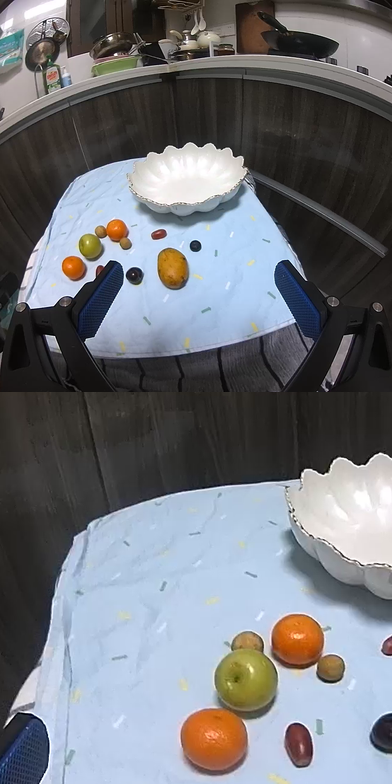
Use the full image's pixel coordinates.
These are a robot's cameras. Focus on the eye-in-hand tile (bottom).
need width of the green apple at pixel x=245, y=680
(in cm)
5
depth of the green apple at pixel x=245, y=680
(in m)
0.31
